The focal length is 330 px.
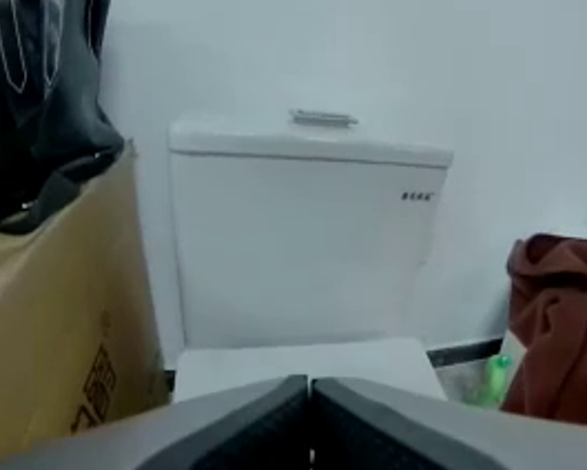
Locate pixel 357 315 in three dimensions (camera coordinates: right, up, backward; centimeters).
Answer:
(9.7, -12.4, -49.7)

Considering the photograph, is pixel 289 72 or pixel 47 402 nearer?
pixel 47 402

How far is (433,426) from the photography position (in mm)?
72

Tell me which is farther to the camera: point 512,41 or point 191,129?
point 512,41

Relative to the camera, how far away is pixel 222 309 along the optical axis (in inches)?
17.92

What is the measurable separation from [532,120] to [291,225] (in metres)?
0.621

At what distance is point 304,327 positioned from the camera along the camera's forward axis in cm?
48.9

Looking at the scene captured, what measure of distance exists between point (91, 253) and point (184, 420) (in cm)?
36.6

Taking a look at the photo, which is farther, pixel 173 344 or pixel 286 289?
pixel 173 344

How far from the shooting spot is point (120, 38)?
0.447 m

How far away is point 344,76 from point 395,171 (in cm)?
23.9

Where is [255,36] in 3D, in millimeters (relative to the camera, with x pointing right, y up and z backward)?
(-63, 314, -480)

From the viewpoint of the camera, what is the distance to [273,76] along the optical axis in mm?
514

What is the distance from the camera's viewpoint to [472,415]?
75 mm

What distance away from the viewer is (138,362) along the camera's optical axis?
54.8cm

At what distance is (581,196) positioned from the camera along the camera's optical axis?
2.434ft

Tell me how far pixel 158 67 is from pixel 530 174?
817 mm
